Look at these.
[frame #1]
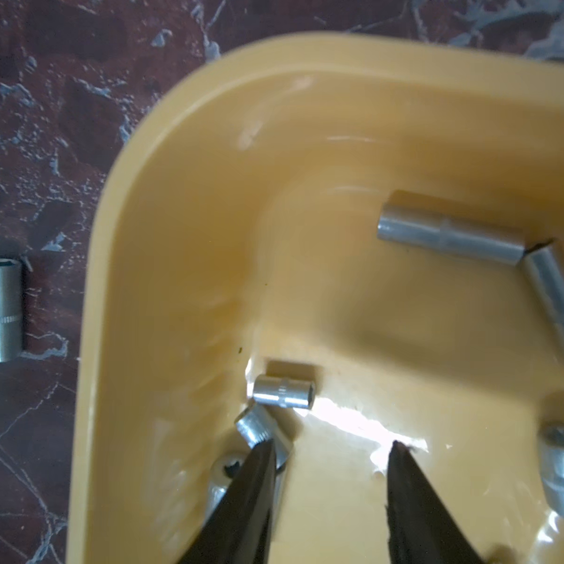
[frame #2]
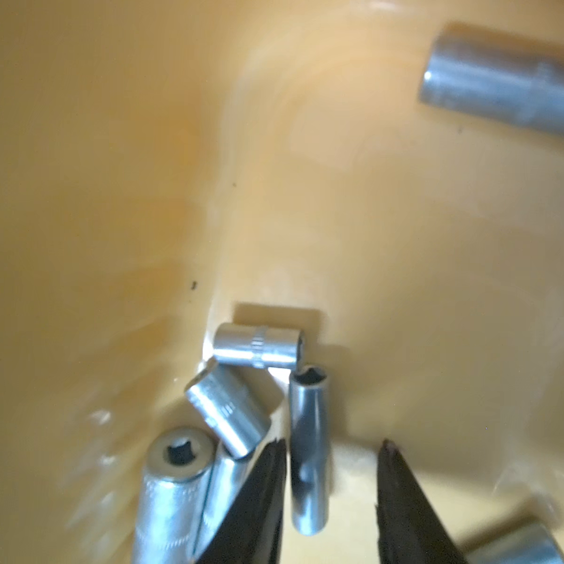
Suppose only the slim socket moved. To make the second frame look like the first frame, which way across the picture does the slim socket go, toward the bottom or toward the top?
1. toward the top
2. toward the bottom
1
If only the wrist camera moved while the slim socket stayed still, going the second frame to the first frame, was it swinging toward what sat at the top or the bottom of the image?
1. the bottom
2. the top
1
